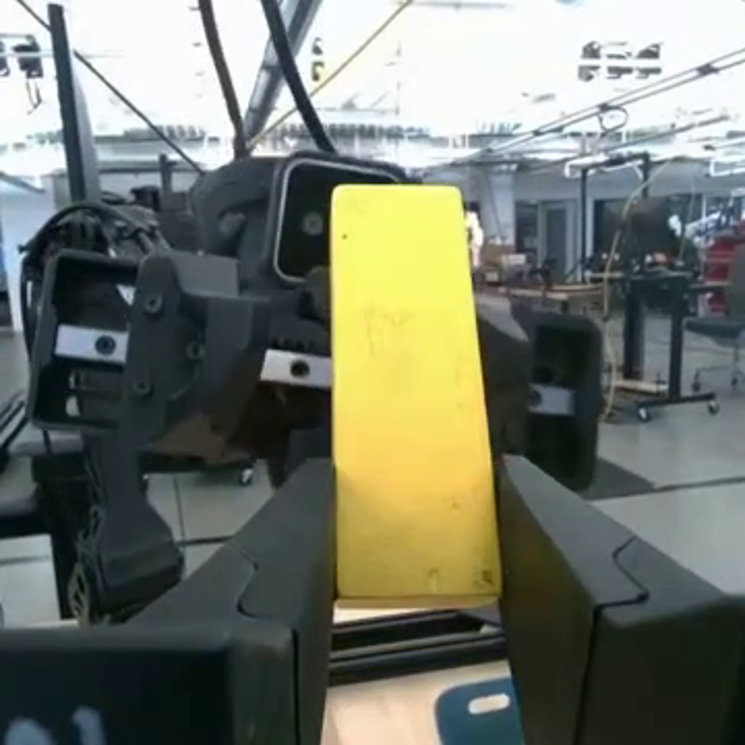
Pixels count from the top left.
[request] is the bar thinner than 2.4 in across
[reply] yes
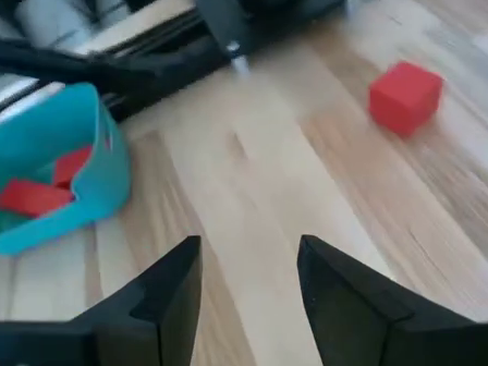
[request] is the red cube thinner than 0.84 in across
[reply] no
